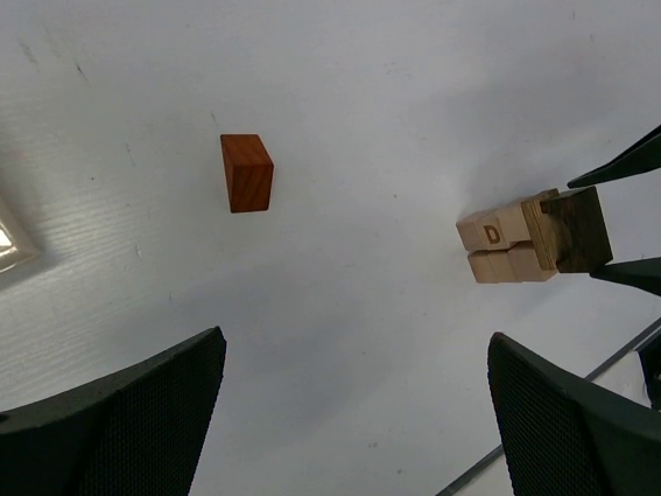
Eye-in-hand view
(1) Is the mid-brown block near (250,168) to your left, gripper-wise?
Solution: yes
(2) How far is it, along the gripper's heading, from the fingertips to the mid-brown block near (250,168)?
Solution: 0.187 metres
